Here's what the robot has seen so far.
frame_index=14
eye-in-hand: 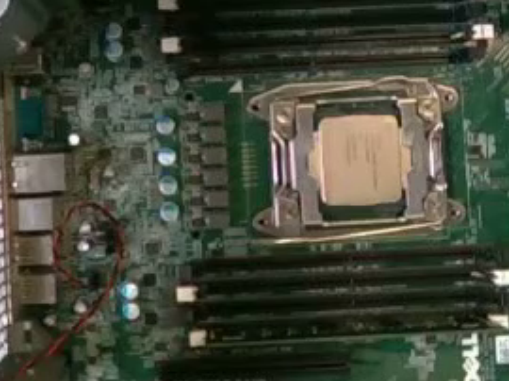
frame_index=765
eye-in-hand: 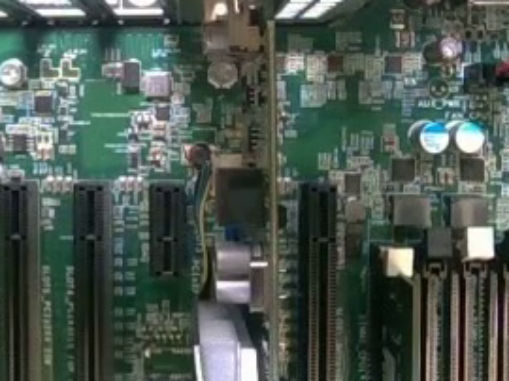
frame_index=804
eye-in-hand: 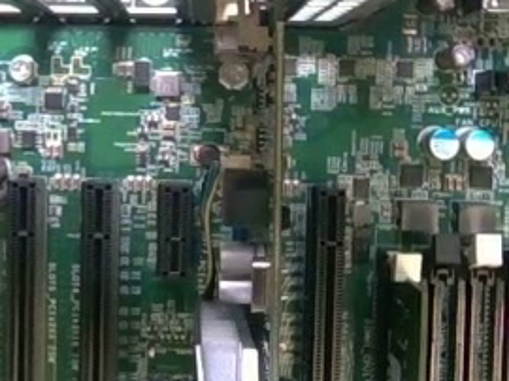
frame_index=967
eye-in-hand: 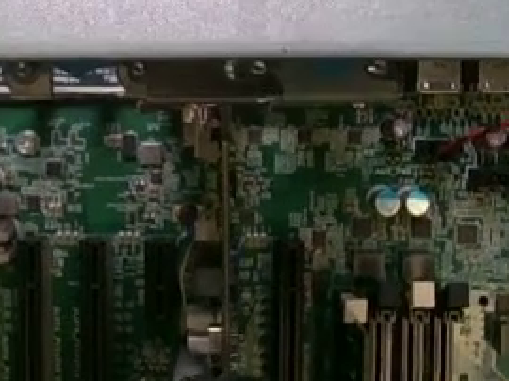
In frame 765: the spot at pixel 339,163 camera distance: 20.9 cm
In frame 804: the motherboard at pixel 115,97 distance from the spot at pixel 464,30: 9.7 cm
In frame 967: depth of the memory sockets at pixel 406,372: 24.8 cm
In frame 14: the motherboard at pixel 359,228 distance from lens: 36.6 cm
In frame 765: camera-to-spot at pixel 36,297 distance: 20.5 cm
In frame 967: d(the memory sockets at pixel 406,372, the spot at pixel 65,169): 12.7 cm
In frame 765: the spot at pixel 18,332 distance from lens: 20.6 cm
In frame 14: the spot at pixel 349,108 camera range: 36.1 cm
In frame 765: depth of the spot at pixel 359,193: 21.0 cm
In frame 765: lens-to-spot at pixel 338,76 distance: 20.7 cm
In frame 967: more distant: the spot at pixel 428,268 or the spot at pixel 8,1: the spot at pixel 428,268
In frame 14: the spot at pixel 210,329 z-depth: 35.1 cm
